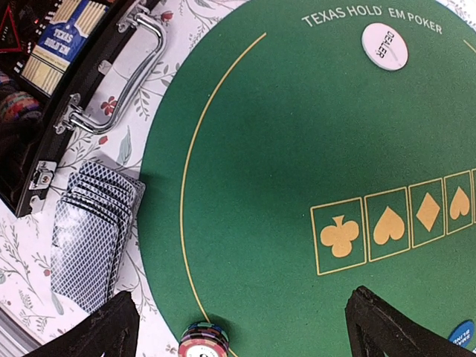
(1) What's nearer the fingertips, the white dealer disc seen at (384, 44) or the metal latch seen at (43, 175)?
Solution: The metal latch.
